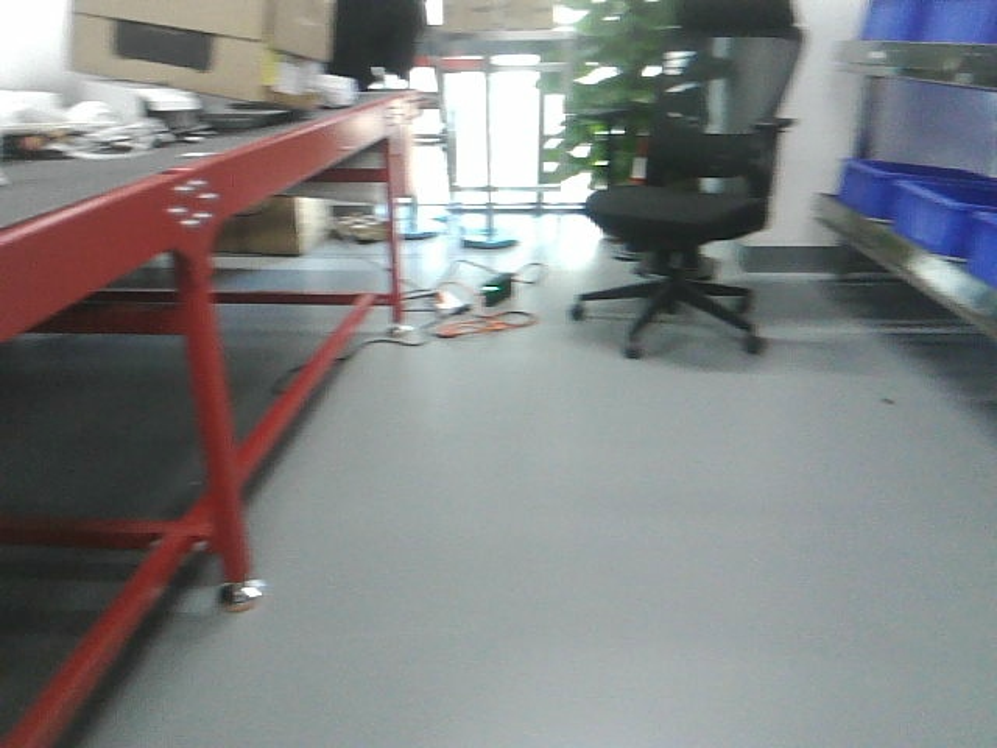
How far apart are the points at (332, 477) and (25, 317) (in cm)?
112.1
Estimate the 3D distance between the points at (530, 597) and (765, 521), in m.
0.549
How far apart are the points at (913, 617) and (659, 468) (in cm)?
63.9
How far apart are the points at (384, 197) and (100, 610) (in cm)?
154.7
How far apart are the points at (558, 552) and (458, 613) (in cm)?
26.7
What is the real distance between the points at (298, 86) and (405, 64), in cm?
115.0
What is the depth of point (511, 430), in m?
2.094
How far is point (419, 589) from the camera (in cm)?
148.4
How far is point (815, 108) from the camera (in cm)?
294.4
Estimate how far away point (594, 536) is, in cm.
160.7
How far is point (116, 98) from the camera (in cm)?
166.4
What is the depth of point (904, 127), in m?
2.865
